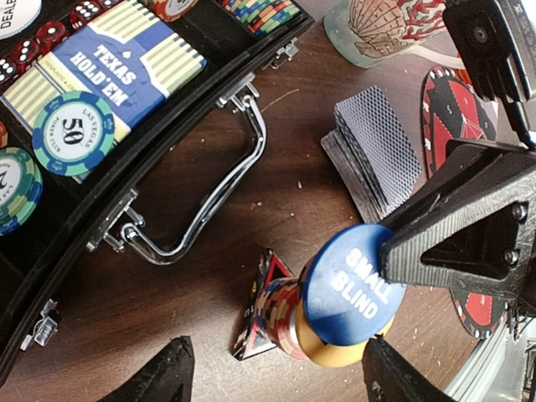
Does hugging the left side of the frame give less or more clearance from the black carry case near (x=77, y=218) than hugging the right side? Less.
With columns numbered from the left edge, is the column shift that would bring the black carry case near (x=77, y=218) to the centre positive or negative? Positive.
Sorting the image centre and the blue button disc near (x=350, y=303) by x descending, which comes first, the object or the centre? The object.
To put the blue button disc near (x=350, y=303) at the image centre by sliding the object itself, should it move left or right? Left.
